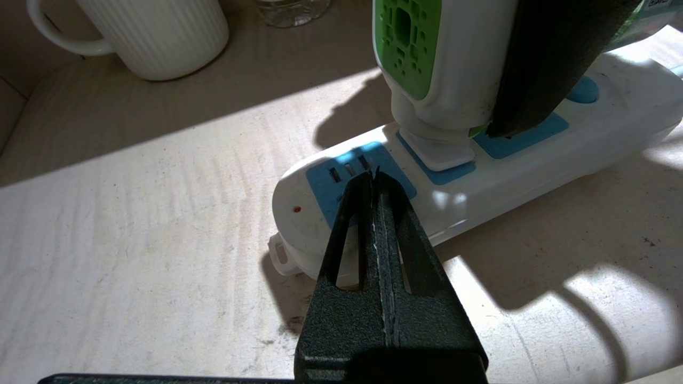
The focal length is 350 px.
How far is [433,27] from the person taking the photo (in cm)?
8.5

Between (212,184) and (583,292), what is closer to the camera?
(583,292)

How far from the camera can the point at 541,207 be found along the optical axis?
16.6cm

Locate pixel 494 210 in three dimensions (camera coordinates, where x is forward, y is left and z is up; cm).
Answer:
(13.5, -5.9, -0.6)

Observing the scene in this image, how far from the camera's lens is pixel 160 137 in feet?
0.81

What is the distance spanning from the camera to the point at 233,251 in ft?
0.60

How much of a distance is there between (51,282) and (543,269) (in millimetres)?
253

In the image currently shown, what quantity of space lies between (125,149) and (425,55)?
23.5 centimetres

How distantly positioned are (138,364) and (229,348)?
44mm

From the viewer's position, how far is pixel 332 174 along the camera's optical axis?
0.451ft

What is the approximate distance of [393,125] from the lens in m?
0.15

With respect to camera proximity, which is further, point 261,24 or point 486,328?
point 261,24

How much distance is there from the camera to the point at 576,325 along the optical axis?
5.34 inches

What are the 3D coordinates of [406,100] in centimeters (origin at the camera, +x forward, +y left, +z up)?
(12.0, -2.2, 3.3)

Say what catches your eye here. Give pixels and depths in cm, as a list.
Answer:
- power strip (613, 106): 13.4 cm

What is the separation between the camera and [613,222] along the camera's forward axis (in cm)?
15.6

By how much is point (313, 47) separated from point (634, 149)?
0.23 m

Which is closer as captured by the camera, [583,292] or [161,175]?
[583,292]
